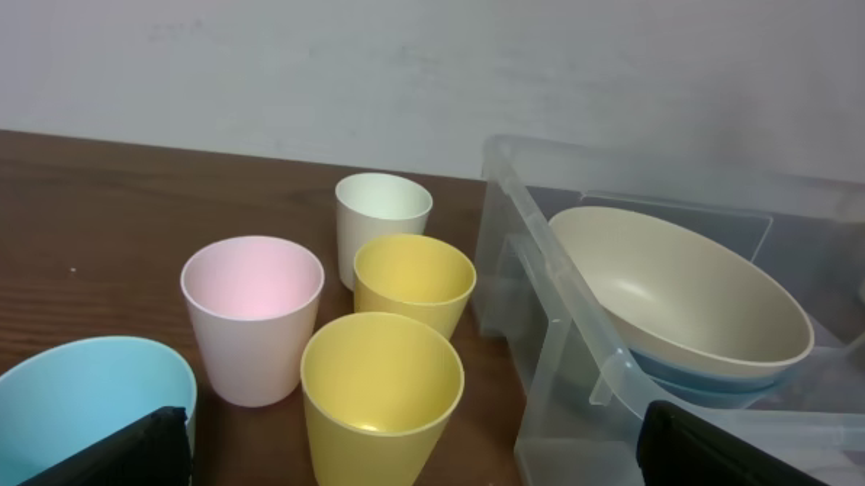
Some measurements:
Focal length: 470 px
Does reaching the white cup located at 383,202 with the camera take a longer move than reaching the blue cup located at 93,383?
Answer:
Yes.
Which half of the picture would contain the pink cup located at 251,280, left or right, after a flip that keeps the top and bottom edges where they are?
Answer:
Right.
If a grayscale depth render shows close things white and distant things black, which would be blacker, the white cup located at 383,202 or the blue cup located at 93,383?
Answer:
The white cup.
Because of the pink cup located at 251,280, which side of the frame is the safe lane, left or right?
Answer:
Right.
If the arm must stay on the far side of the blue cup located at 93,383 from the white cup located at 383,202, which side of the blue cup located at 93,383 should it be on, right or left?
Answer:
Left.
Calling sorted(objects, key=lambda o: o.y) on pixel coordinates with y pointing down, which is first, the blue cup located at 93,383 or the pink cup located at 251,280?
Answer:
The pink cup.
